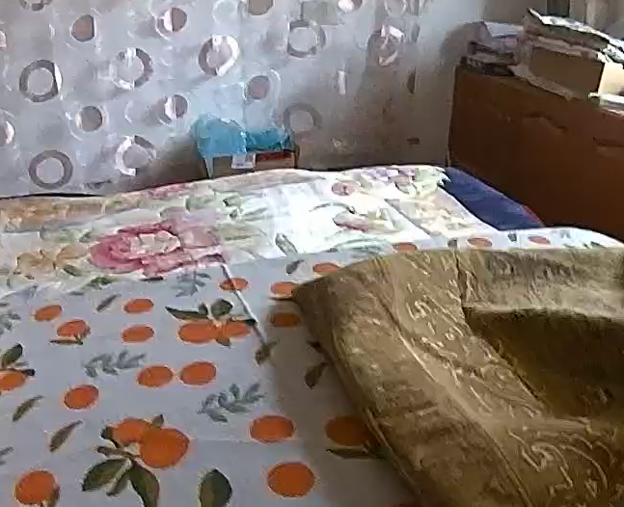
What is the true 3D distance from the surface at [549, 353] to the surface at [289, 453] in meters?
0.15 metres
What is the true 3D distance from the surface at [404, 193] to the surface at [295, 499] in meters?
1.22 metres
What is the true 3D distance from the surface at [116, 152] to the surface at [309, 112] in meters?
0.68 metres
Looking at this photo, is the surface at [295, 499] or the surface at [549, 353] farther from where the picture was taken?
the surface at [549, 353]
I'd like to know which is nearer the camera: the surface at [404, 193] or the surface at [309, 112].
the surface at [404, 193]
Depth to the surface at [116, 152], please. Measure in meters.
1.93 metres
